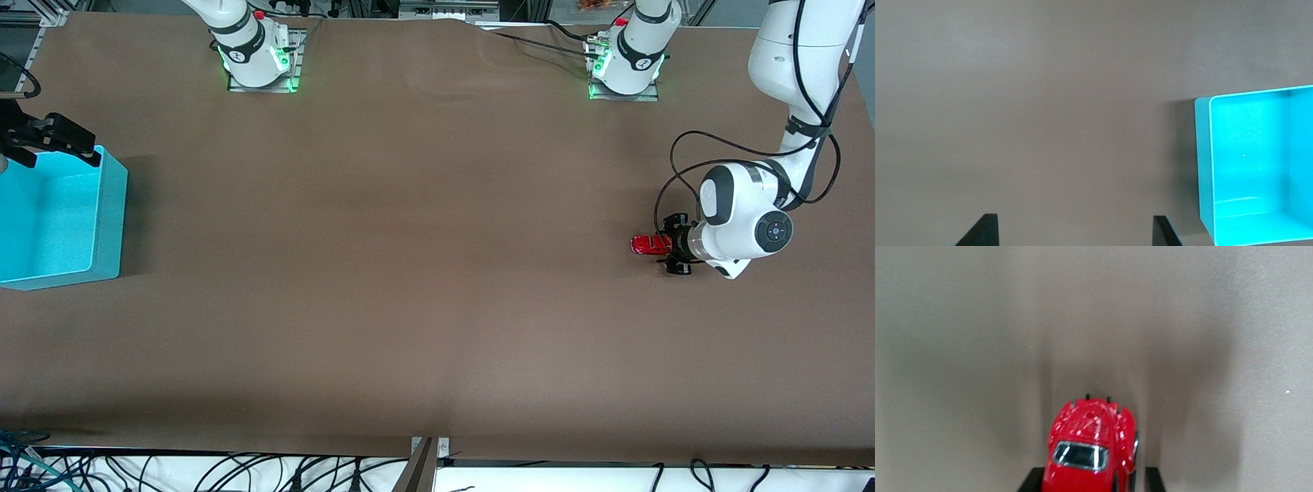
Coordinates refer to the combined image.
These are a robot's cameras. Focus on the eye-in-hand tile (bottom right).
The z-distance from the camera to the red beetle toy near 1088,466 is 12.6 cm.
To line the gripper up with the red beetle toy near 1088,466, it should move 0.0 cm to the left and 2.4 cm up.
